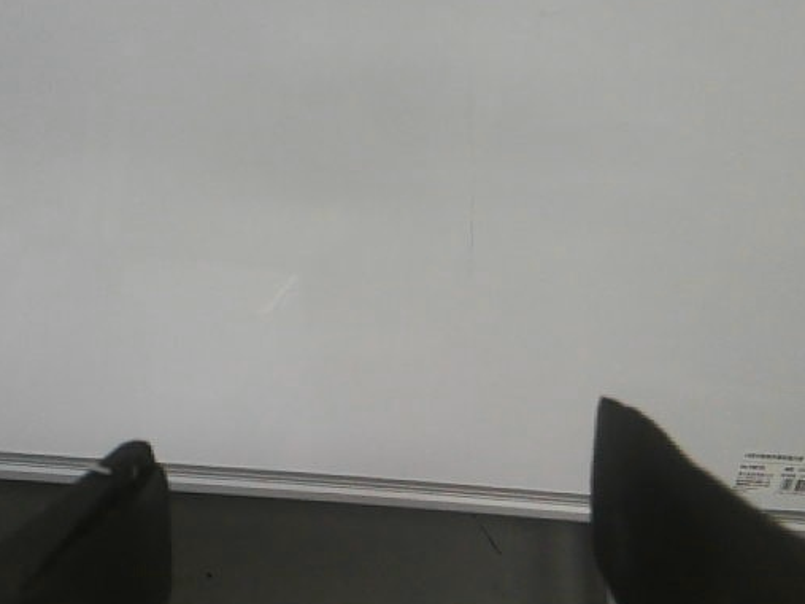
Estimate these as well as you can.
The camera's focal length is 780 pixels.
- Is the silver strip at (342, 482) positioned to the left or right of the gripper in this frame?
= left
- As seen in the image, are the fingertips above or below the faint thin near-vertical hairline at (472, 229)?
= below
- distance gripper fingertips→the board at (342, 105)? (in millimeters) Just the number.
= 229
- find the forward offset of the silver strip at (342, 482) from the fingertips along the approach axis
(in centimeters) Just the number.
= 25.7
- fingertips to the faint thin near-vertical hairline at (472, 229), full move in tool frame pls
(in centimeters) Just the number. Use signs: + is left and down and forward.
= -4.0, 3.0, 23.3
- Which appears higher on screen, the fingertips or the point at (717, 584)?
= the fingertips
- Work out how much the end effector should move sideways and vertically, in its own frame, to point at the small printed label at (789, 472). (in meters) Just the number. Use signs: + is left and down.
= -0.210, 0.164
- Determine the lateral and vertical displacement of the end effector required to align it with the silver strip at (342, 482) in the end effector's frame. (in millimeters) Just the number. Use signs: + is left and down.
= 20, 178
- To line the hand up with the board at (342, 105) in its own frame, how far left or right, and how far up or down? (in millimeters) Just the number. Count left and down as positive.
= 16, -25
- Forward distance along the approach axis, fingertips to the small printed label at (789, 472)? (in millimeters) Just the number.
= 247
